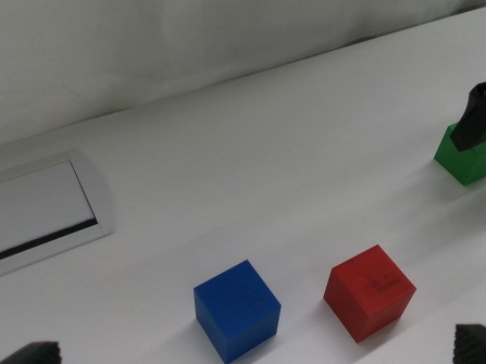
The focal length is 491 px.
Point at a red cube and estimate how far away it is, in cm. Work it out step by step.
Pixel: (369, 291)
Edges: (346, 260), (391, 322)
Size in the image = √((391 - 346)² + (322 - 260)²) = 77 px
Actual size ≈ 6.3 cm
Distance from the camera = focal length · actual size / size in the image = 491 · 6.3 / 77 = 40.2 cm
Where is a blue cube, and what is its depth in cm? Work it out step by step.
Pixel: (237, 311)
Edges: (215, 277), (258, 343)
Size in the image = √((258 - 215)² + (343 - 277)²) = 79 px
Actual size ≈ 6.3 cm
Distance from the camera = focal length · actual size / size in the image = 491 · 6.3 / 79 = 39.2 cm
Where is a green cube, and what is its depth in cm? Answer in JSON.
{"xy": [471, 157], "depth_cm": 48.2}
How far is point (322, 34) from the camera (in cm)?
66.1
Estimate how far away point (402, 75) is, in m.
0.624
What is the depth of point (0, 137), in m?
0.512
